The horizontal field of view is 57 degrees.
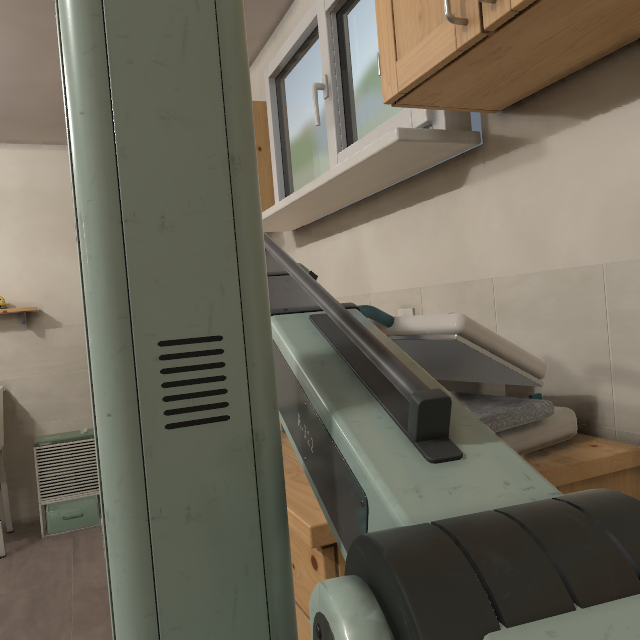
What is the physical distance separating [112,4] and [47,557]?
3.309 meters

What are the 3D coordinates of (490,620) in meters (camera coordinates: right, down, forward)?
(0.064, 0.113, 0.220)

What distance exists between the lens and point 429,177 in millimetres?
1520

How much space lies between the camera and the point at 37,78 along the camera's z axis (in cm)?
273.7

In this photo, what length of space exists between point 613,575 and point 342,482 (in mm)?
160

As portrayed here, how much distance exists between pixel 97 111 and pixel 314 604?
0.923ft

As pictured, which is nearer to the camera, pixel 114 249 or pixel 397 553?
pixel 397 553

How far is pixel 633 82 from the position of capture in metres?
0.963

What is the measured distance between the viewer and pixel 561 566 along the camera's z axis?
0.240m

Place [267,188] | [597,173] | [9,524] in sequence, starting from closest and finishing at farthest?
1. [597,173]
2. [267,188]
3. [9,524]

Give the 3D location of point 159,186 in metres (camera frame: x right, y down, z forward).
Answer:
(-0.093, -0.077, 0.339)

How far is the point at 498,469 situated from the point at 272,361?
148 millimetres

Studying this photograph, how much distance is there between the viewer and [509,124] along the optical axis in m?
1.235

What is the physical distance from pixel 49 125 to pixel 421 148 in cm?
282.1

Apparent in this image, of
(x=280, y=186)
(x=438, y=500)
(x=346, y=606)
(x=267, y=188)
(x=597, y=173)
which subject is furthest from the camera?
(x=267, y=188)

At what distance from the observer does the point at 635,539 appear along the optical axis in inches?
10.00

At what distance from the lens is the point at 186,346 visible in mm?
343

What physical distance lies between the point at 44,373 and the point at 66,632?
182.8 cm

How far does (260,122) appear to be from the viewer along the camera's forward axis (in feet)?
8.471

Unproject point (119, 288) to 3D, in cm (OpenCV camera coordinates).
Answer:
(-11.3, -1.8, 33.0)

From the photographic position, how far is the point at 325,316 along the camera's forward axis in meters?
0.546

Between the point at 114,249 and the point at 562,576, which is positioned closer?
the point at 562,576

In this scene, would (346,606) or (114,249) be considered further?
(114,249)
